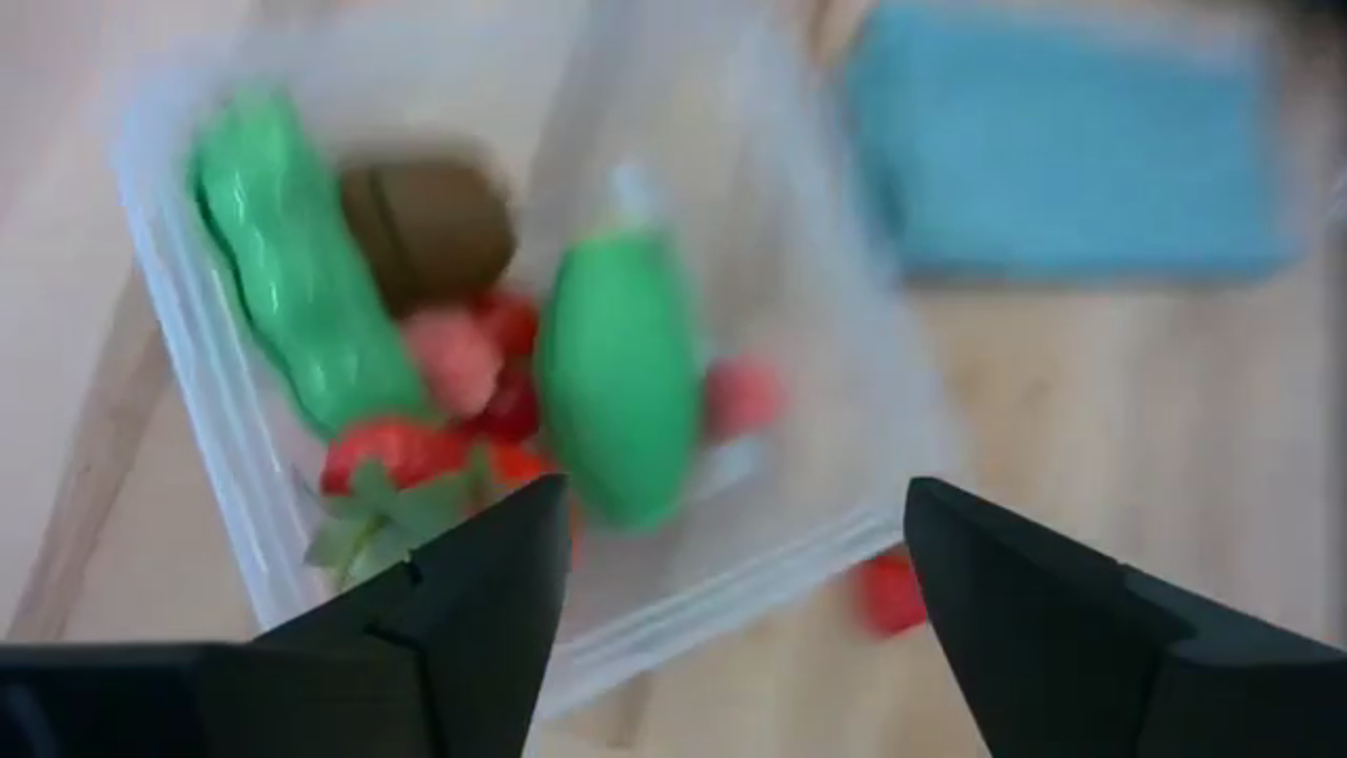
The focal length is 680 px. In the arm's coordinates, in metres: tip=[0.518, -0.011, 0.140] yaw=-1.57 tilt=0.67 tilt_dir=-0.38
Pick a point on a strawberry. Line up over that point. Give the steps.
Strawberry: at (396, 472)
Where the gripper would land: (649, 531)
Offset right in the image ~ -0.056 m
Offset up in the image ~ 0.009 m
Image right, in the arm's axes = (cos(yaw), sin(yaw)) = (cos(-1.57), sin(-1.57)) = (0.001, -1.000)
Image up, in the arm's axes = (-sin(yaw), cos(yaw)) = (1.000, 0.001)
Move = offset right * image right + offset up * image up = -0.056 * (0.001, -1.000) + 0.009 * (1.000, 0.001) = (0.009, 0.056) m
Goal = tip + move = (0.518, -0.011) + (0.009, 0.056) = (0.527, 0.045) m
Distance to move = sqrt(0.009**2 + 0.056**2) = 0.057 m
Lined up before moving (within 0.02 m)? 0.057 >= 0.02, so no
